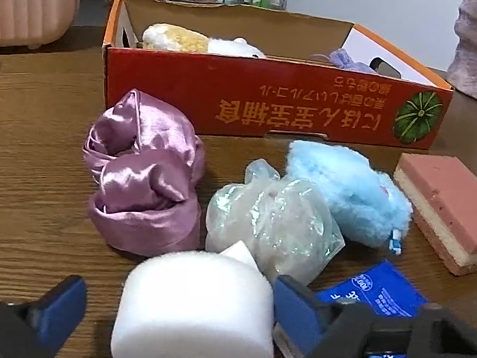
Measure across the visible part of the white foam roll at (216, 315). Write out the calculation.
Physical size ≈ 5.4 cm
Endpoints: (116, 317), (272, 315)
Size in pixels = √((272 − 116)² + (317 − 315)²) = 156 px
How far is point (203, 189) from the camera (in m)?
0.262
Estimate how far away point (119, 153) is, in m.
0.252
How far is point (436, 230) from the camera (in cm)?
23.1
